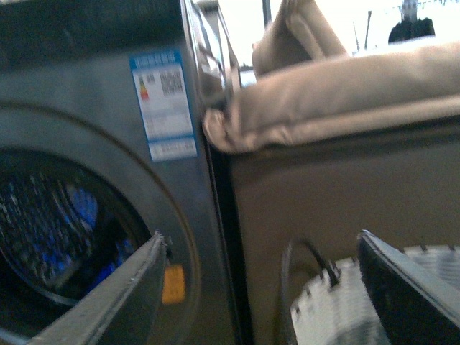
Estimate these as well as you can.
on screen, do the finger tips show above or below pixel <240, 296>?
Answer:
In the photo, the finger tips are above pixel <240, 296>.
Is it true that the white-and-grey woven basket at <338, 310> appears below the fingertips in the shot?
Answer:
Yes.
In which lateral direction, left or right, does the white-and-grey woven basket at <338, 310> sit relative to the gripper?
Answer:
I'd say right.
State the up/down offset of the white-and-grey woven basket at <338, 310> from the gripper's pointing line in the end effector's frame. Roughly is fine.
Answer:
Moving 313 mm down aligns it.
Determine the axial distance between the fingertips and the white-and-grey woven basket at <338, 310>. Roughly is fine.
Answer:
The white-and-grey woven basket at <338, 310> is 189 mm ahead.
